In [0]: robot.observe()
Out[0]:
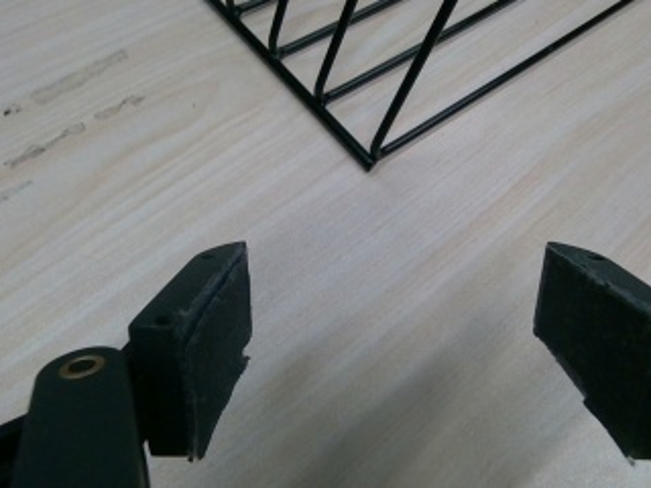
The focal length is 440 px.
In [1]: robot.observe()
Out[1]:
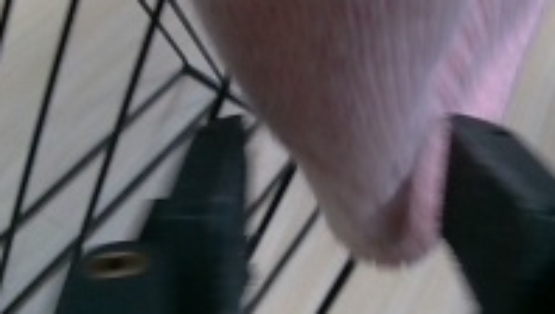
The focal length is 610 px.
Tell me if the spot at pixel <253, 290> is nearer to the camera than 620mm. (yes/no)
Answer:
yes
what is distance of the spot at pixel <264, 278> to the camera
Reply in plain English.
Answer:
331mm from the camera.
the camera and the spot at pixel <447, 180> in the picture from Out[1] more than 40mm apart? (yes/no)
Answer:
yes
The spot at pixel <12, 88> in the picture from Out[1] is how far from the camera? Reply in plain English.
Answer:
Close to 377mm.
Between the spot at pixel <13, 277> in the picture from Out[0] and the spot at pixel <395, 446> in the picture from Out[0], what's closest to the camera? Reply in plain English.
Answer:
The closer one is the spot at pixel <395, 446> in the picture from Out[0].
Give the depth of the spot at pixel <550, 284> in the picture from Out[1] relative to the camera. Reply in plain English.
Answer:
About 74mm.
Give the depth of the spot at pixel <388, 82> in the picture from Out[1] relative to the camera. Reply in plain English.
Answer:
90mm, roughly.
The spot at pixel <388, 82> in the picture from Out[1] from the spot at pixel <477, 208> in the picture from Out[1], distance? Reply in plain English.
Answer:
Close to 23mm.
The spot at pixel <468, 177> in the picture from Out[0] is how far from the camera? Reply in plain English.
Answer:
Roughly 155mm from the viewpoint.
